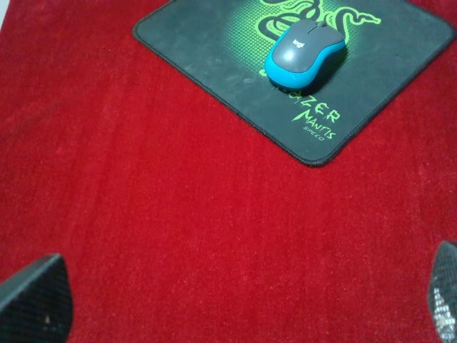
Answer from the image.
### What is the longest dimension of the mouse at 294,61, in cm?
Approximately 8.3 centimeters.

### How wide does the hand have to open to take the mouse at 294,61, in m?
Approximately 0.052 meters.

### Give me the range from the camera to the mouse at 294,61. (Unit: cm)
Approximately 42.0 centimeters.

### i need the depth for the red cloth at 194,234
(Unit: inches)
Approximately 14.6 inches.

